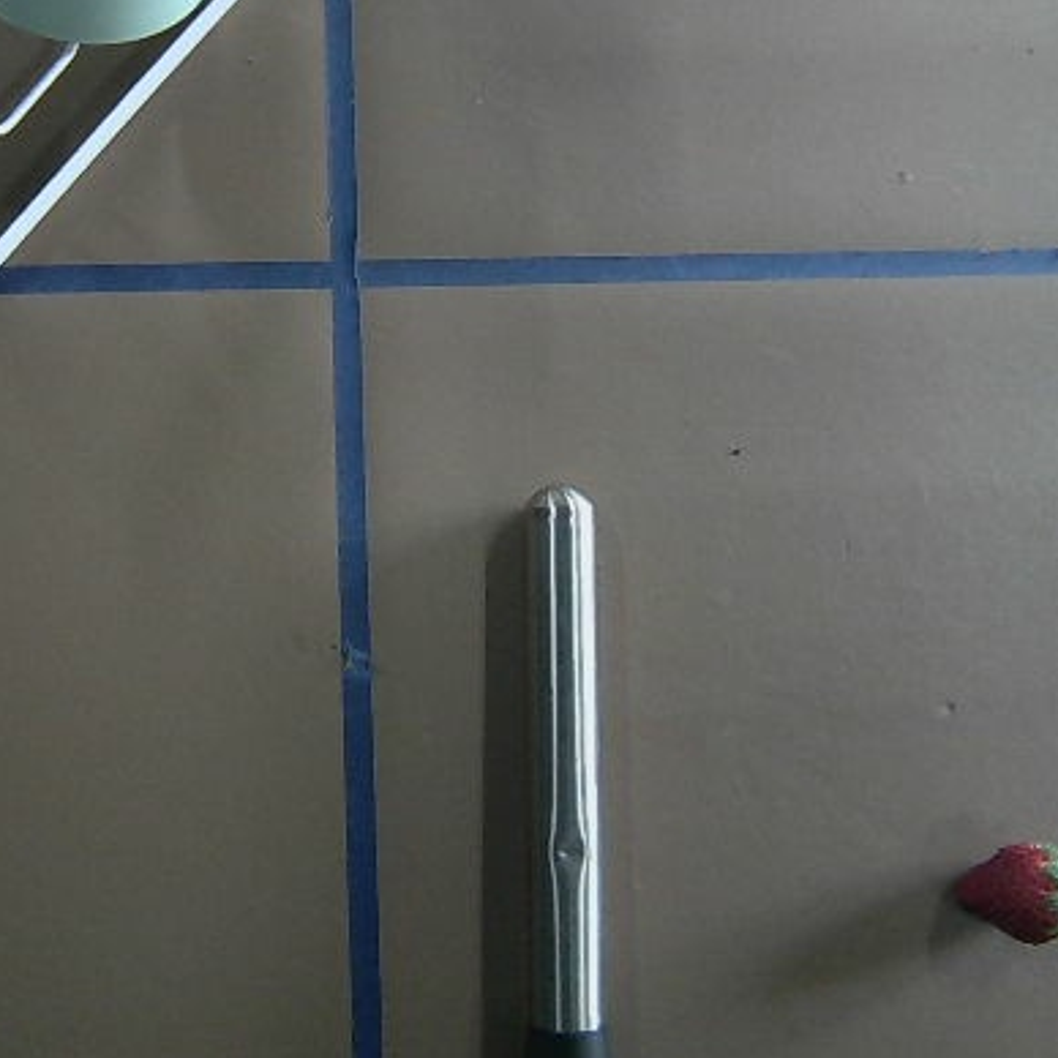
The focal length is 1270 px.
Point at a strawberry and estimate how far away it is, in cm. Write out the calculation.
Location: (1026, 893)
Edges: (1017, 843), (1017, 939)
Size in pixels = 939 − 843 = 96 px
Real size ≈ 3.0 cm
Depth = focal length × real size / size in pixels = 1270 × 3.0 / 96 = 39.7 cm
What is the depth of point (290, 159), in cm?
44.7
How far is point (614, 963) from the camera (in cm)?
42.1
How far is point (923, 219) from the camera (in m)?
0.462
